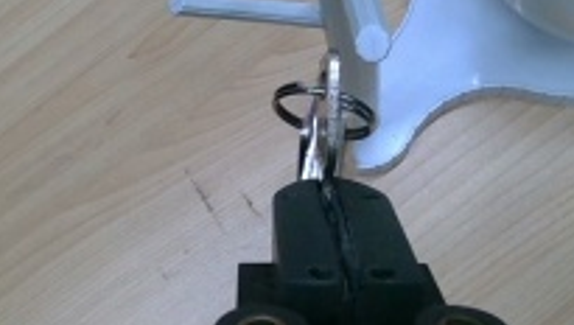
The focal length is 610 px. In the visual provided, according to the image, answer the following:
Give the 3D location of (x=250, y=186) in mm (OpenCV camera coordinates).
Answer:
(-21, 14, 336)

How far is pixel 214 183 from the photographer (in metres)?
0.34

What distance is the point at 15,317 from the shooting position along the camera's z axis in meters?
0.34

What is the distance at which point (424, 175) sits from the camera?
0.33 m

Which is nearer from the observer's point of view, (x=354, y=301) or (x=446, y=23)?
(x=354, y=301)

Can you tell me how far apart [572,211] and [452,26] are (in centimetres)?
11.4

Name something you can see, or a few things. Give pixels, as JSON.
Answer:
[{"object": "keys", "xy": [320, 119]}]

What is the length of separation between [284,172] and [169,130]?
0.236 feet

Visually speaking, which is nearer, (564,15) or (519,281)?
(564,15)

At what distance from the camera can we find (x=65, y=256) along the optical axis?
0.34m

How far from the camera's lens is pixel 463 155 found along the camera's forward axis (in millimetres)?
326

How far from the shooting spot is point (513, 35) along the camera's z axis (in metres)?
0.32

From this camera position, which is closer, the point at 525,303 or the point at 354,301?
the point at 354,301

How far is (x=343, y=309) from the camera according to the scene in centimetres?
8.0

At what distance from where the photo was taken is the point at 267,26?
0.36 meters

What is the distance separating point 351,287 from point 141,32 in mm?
315

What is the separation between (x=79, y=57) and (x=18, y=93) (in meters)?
0.04

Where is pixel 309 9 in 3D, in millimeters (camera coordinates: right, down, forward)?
(7, -49, 200)
